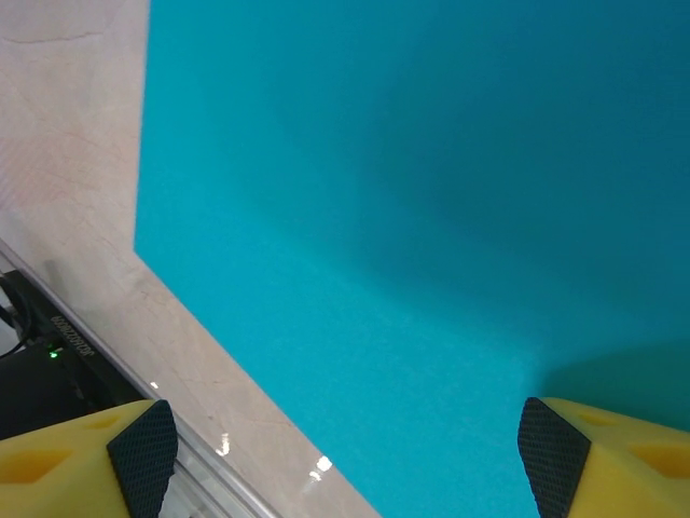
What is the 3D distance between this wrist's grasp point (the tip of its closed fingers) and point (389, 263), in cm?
3.9

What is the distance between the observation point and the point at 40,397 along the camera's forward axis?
25.6cm

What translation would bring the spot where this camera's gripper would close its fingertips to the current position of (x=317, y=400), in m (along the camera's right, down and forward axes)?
(-0.009, 0.013, 0.053)

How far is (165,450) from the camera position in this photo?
0.090 m

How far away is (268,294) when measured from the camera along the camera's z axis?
0.141 meters

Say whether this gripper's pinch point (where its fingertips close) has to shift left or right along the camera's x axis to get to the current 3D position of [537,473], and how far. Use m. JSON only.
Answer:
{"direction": "right", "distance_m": 0.039}

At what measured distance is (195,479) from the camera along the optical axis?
0.821 feet

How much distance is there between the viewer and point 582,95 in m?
0.070

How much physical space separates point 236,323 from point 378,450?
2.68 inches

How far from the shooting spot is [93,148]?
0.591 feet

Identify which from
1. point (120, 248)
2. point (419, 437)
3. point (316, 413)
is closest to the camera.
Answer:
point (419, 437)

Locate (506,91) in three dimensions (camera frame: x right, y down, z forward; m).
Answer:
(0.030, -0.031, 0.076)

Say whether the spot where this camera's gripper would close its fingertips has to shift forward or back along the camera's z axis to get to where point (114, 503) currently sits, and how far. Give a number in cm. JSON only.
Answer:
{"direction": "back", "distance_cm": 2.1}

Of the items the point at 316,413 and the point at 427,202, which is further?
the point at 316,413

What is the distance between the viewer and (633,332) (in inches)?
3.07

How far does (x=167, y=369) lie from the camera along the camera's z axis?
8.48 inches

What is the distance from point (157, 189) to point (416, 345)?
0.113 m

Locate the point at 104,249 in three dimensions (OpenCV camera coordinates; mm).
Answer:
(-119, -5, 212)

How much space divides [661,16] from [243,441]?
0.652ft

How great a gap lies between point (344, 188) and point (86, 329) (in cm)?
24.9

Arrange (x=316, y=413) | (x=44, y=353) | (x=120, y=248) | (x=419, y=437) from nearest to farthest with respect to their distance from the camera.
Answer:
(x=419, y=437), (x=316, y=413), (x=120, y=248), (x=44, y=353)

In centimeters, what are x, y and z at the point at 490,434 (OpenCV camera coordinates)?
(3.8, 4.4, 10.6)

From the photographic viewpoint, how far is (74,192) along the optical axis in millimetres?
208

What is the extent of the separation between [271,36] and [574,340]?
0.320 ft

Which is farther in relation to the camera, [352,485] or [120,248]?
[120,248]

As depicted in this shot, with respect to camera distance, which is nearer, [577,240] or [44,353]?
[577,240]
